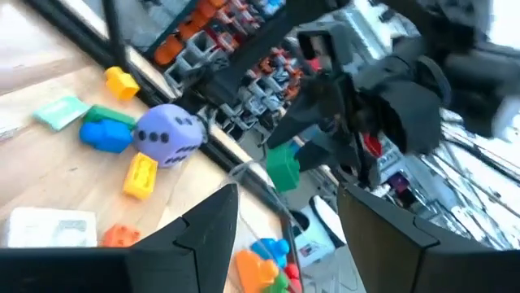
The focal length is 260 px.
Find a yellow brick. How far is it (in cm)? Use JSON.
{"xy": [140, 181], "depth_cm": 35.9}
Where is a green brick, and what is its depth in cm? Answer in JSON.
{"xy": [100, 112], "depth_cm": 36.3}
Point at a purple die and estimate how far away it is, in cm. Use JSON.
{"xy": [168, 131], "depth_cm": 40.3}
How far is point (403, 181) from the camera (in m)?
5.191
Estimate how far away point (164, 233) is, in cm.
6.3
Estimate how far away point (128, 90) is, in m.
0.477
